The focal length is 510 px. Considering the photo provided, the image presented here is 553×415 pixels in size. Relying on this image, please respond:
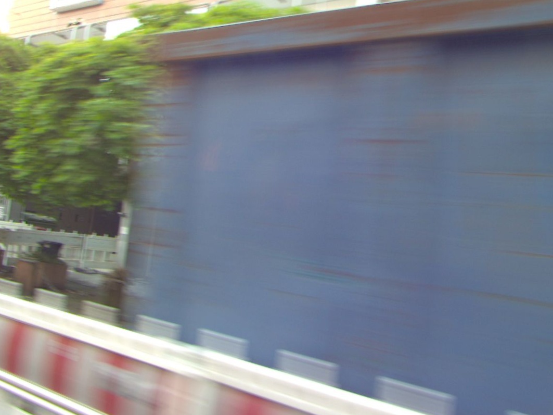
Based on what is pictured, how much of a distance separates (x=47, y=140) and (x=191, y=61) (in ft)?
17.9

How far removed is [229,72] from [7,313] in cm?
736

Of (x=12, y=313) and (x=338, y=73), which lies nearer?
(x=338, y=73)

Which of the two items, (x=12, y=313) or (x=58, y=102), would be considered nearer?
(x=58, y=102)

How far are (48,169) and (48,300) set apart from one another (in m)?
3.41

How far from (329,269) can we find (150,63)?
3.72 ft

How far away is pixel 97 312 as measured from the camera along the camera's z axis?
9.04 m

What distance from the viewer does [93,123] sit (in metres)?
5.76

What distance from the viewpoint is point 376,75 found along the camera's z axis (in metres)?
1.50

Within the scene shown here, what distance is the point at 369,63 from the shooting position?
152 cm

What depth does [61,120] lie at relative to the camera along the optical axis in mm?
6673

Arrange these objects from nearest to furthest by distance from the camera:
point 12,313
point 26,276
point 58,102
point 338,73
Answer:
point 338,73 → point 58,102 → point 12,313 → point 26,276

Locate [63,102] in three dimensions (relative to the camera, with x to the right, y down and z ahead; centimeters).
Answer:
(-244, -115, 635)

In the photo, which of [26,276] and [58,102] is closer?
[58,102]

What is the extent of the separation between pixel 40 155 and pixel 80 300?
4051 millimetres

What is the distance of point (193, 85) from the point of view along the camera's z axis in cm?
220

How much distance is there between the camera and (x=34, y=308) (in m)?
8.78

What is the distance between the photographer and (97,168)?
6001mm

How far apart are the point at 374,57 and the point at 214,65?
2.75ft

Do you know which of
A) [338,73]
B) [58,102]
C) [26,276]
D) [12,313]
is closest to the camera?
[338,73]

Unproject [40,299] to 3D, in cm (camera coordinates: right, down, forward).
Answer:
(-425, 163, 971)

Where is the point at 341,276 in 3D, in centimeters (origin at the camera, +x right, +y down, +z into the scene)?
(23, 23, 176)

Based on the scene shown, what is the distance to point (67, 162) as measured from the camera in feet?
20.0
